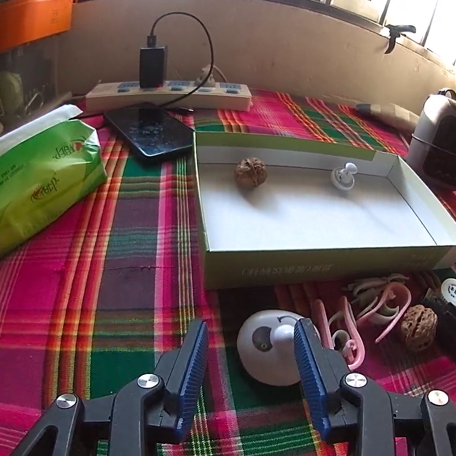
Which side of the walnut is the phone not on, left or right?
right
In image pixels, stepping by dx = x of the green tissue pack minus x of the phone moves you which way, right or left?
left
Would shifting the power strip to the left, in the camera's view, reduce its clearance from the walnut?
no
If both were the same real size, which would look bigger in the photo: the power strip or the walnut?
the walnut
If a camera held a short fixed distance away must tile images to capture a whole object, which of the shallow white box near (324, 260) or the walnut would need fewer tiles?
the walnut
